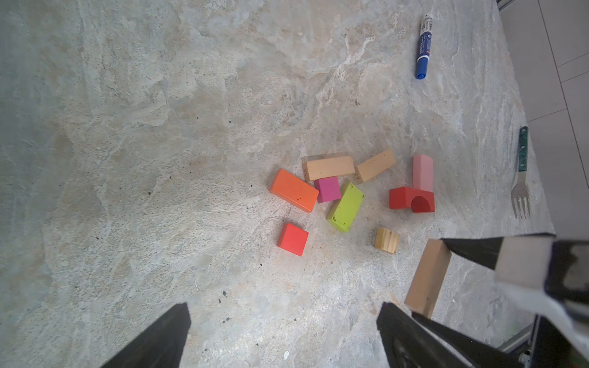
Input: Should someone behind the camera, looking the same way, grab the small tan block at (387, 238) with their right or left hand if they want to reach across their body?
Output: left
Input: Which direction, left or right, in the image should the red cube at (293, 236) be carried to place it onto the small tan block at (387, 238)?
Output: right
Input: To keep clear of the lime-green brick at (342, 215), which way should the gripper head, left or right, from the camera's view?
Output: left
